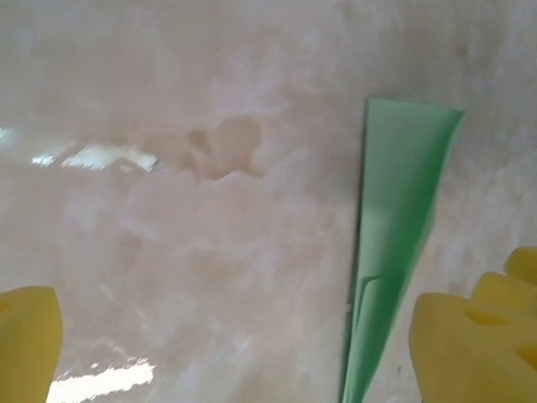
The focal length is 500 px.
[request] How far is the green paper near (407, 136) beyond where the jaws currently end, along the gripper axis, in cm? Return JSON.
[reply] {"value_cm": 19.9}
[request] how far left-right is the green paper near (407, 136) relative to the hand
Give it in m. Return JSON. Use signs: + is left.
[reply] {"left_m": -0.103}
